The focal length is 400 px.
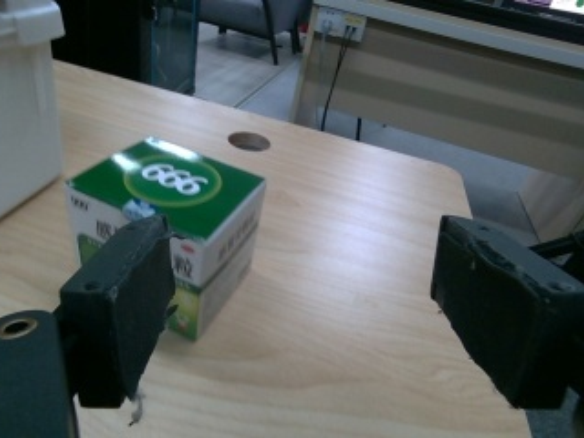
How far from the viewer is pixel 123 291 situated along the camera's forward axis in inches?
2.72

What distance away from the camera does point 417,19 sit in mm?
1317

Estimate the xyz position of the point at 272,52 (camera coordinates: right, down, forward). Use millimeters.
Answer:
(-160, -1367, 3234)

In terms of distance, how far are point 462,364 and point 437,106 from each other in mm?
1393

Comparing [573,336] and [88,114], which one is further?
[88,114]

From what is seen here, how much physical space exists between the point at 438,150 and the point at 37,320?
2.395 m

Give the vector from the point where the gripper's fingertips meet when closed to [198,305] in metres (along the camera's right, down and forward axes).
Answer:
(-0.052, 0.039, 0.094)

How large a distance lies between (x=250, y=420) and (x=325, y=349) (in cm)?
6.4

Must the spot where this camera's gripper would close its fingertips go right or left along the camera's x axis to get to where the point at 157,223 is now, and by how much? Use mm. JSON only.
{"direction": "left", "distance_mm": 35}

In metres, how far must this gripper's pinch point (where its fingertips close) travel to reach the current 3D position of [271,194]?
0.259

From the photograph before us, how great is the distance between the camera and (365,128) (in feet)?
7.457

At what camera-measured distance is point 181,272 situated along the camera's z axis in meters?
0.198

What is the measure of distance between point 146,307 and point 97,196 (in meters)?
0.137

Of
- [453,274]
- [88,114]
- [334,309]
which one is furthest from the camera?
[88,114]

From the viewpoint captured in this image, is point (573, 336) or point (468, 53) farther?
point (468, 53)

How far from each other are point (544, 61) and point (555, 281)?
61.12 inches

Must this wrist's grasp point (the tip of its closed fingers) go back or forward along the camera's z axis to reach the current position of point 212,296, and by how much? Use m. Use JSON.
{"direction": "forward", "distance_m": 0.108}

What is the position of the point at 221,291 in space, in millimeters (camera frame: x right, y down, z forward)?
(-42, 43, 234)

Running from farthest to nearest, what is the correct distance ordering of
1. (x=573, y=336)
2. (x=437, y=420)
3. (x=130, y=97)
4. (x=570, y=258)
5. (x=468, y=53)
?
(x=468, y=53)
(x=570, y=258)
(x=130, y=97)
(x=437, y=420)
(x=573, y=336)

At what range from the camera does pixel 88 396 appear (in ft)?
0.232

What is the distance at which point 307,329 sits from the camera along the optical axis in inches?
9.86

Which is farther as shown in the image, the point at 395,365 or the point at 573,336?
the point at 395,365

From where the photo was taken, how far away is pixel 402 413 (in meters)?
0.217

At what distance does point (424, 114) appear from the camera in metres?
1.506

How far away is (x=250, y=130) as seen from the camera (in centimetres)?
47.7

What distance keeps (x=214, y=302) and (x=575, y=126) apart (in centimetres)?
158.4

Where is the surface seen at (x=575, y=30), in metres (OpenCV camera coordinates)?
(0.946, -0.632, 1.369)
